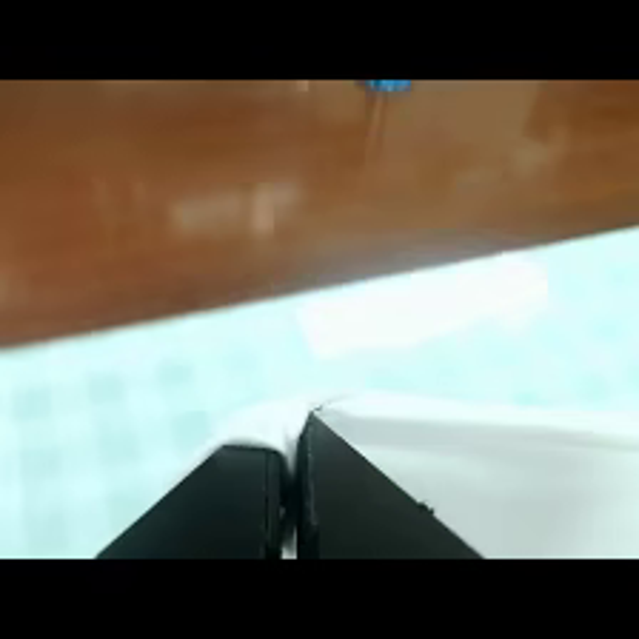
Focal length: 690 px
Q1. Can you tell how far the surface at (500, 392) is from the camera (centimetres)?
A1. It's roughly 77.4 centimetres from the lens.

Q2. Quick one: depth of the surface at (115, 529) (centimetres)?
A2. Close to 63.9 centimetres.

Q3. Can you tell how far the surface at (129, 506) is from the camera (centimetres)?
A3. That's 65.2 centimetres.

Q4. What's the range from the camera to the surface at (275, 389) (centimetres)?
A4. Estimated at 75.1 centimetres.

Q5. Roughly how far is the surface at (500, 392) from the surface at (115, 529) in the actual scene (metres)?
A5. Estimated: 0.437 metres.

